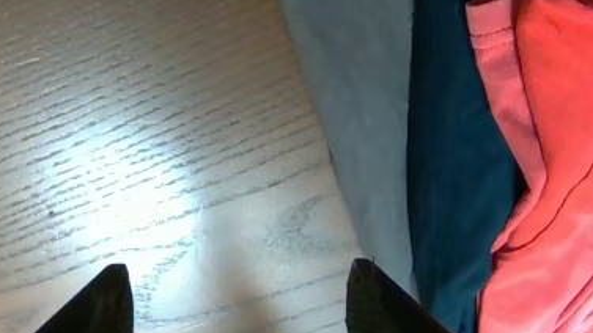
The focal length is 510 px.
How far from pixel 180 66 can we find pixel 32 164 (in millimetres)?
82

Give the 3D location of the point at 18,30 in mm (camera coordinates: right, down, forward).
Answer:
(-115, -56, 195)

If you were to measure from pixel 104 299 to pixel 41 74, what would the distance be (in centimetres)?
16.2

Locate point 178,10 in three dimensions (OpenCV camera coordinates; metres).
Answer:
(-0.050, -0.067, 0.209)

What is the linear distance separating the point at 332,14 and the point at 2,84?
5.70 inches

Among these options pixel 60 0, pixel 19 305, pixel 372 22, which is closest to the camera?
pixel 60 0

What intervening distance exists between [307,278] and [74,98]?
6.37 inches

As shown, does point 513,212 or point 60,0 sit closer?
point 60,0

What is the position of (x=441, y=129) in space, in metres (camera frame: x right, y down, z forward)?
(0.062, -0.016, 0.229)

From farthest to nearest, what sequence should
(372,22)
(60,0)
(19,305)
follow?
1. (19,305)
2. (372,22)
3. (60,0)

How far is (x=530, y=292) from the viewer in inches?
10.79

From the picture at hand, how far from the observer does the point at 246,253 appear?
27.9 centimetres

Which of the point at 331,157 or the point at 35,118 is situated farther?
the point at 331,157

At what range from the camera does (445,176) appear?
0.236 meters

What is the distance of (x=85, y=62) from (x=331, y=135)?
0.381 feet

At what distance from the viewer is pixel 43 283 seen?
255mm

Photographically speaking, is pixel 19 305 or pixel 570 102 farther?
pixel 19 305

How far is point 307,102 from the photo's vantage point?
0.247 meters

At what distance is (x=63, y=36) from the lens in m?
0.201

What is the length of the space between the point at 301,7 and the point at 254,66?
3.5 cm

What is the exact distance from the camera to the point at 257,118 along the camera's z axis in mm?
243

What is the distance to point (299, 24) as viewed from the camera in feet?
0.714

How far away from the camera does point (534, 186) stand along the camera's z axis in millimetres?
216
